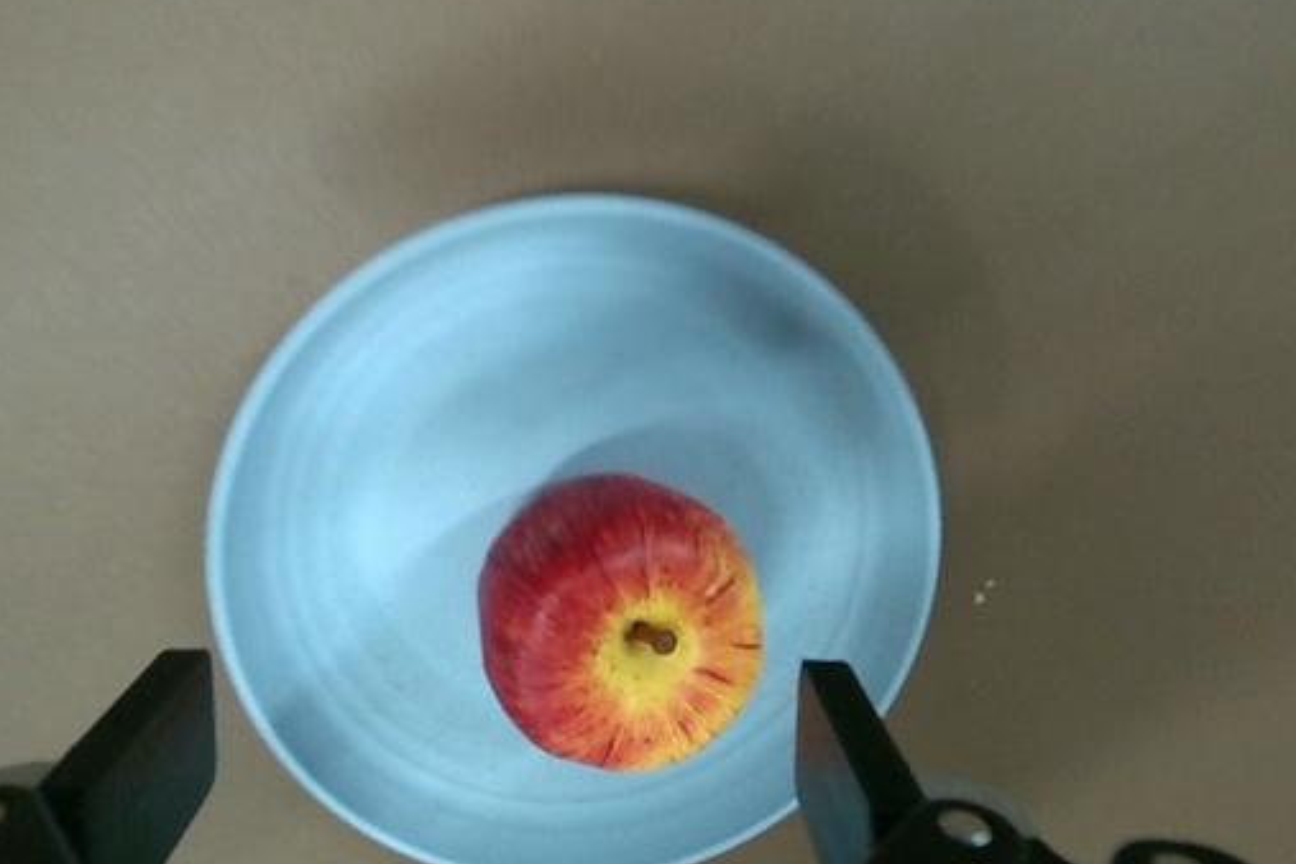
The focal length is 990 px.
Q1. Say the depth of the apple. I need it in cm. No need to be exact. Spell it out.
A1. twenty-three centimetres

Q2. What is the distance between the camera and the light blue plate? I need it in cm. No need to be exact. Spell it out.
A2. twenty-eight centimetres

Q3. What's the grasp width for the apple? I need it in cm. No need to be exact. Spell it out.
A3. seven centimetres

